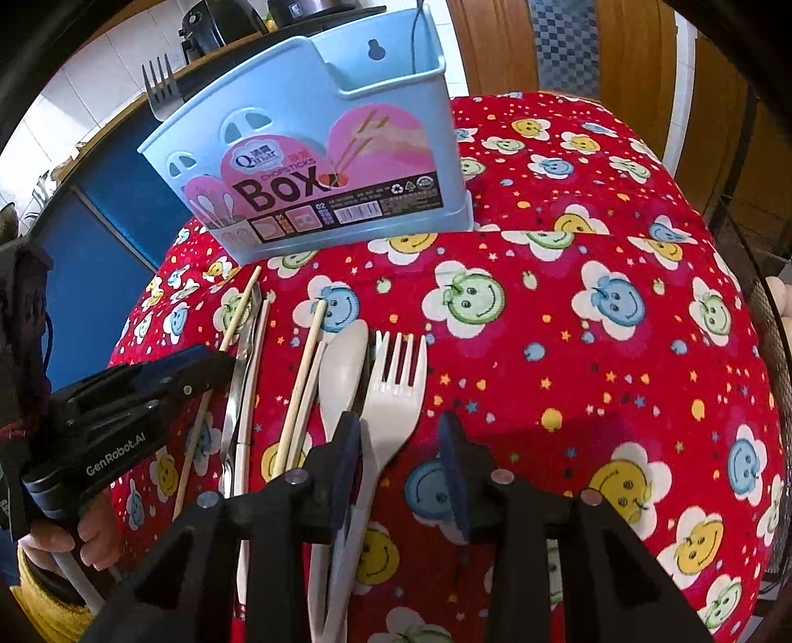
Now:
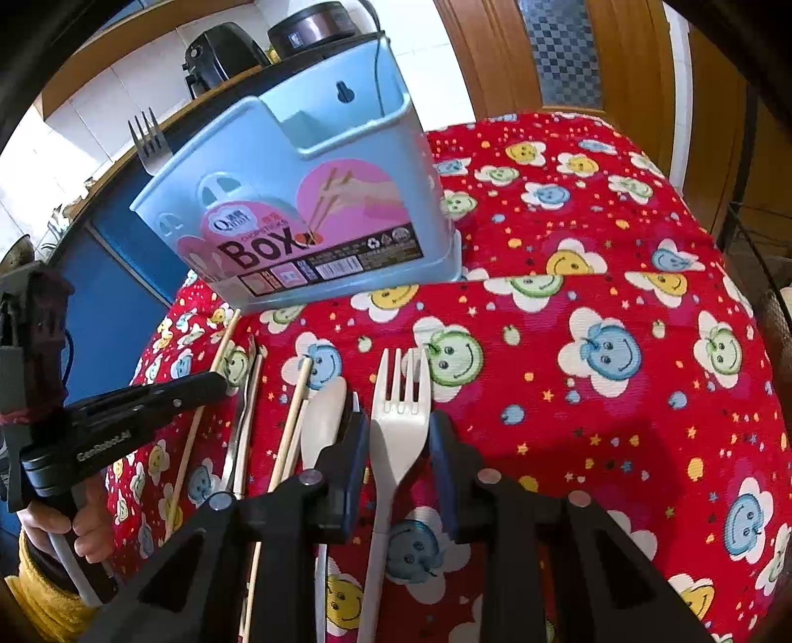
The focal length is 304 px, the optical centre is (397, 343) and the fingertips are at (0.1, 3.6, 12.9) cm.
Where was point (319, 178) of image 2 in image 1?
[355, 120]
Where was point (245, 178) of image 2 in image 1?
[277, 114]
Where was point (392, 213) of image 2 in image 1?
[419, 161]
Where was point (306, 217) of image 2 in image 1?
[334, 158]
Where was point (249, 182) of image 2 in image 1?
[280, 119]
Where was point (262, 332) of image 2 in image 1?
[270, 278]
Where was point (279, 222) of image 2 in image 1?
[306, 160]
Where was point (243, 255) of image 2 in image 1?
[259, 196]
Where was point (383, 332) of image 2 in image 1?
[404, 274]
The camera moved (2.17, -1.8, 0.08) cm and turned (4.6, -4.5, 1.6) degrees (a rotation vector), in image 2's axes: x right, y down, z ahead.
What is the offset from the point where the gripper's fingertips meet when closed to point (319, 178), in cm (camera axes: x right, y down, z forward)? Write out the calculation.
Same point in image 1: (355, 120)
Lens distortion: noticeable, but triangulation still works here
With the camera's turn undone = (355, 120) rotated by (-4.6, 4.5, -1.6) degrees = (375, 158)
Parallax in x = 375 - 319 = 56 px
Pixels from centre = 375 - 397 = -22 px
Depth = (focal length * move right - pixels from centre * move ahead) / parallax = (304 * 2.17 - (-22) * 0.08) / 56 = (659.68 - (-1.76)) / 56 = 661.44 / 56 = 11.8 cm
Right of the camera: about -3.5 cm
Down from the camera: about -7.4 cm
From the fingertips = (right, down, depth) - fingertips = (-3.5, -7.4, 11.8) - (0.1, 3.6, 12.9) = (-3.6, -11.0, -1.1) cm
Would closing now pinch that exact spot? no
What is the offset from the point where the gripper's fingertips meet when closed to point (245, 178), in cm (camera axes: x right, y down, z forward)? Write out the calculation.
Same point in image 1: (277, 114)
Lens distortion: noticeable, but triangulation still works here
With the camera's turn undone = (277, 114) rotated by (-4.6, 4.5, -1.6) degrees = (304, 158)
Parallax in x = 304 - 245 = 59 px
Pixels from centre = 304 - 397 = -93 px
Depth = (focal length * move right - pixels from centre * move ahead) / parallax = (304 * 2.17 - (-93) * 0.08) / 59 = (659.68 - (-7.44)) / 59 = 667.12 / 59 = 11.3 cm
Right of the camera: about -7.0 cm
Down from the camera: about -7.7 cm
From the fingertips = (right, down, depth) - fingertips = (-7.0, -7.7, 11.3) - (0.1, 3.6, 12.9) = (-7.1, -11.3, -1.6) cm
Would closing now pinch that exact spot? no
